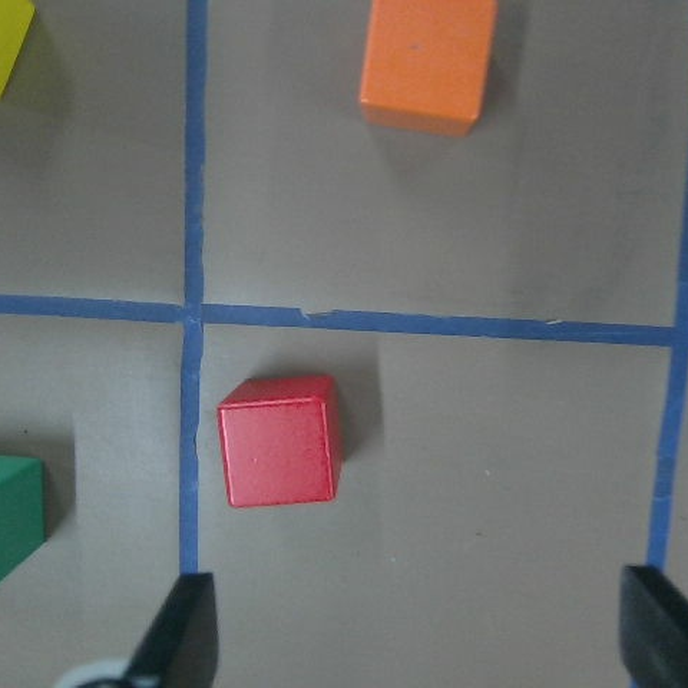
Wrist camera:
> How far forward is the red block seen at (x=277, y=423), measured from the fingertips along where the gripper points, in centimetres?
Looks like 13.5 centimetres.
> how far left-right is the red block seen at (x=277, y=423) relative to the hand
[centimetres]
5.0 centimetres to the left, approximately.
